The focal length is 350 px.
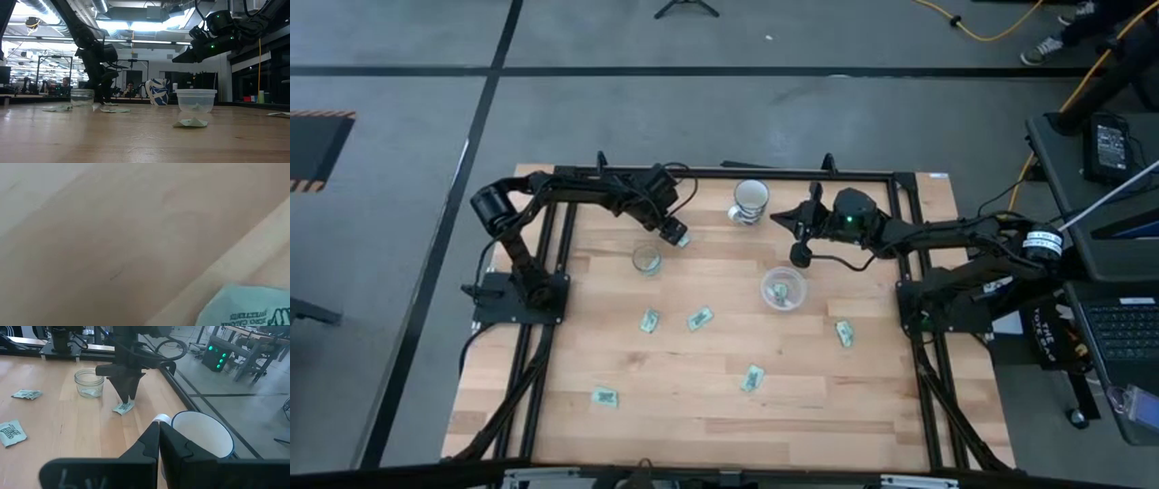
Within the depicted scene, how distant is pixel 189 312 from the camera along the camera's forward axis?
0.103m

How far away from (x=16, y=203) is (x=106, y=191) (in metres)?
0.024

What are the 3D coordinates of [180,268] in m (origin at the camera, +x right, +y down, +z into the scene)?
(0.011, 0.007, 0.104)

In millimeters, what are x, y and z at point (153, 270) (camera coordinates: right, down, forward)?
(3, 8, 103)

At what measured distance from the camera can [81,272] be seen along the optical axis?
0.325ft

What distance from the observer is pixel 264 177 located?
11.1 cm

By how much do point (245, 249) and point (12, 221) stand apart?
6.8 centimetres

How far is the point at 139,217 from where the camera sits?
10.3 cm

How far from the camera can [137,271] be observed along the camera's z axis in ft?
0.334

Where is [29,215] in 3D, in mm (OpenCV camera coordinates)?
(-31, -8, 98)

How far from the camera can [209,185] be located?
10.7cm

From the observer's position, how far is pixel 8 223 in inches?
3.81

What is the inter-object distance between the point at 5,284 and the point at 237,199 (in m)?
0.072

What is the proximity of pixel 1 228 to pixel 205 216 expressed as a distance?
2.27 inches

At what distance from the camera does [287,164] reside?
11.3cm

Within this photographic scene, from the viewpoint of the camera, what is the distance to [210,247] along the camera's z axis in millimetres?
106

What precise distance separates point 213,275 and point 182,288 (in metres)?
0.010

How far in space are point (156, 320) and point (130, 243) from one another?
24mm
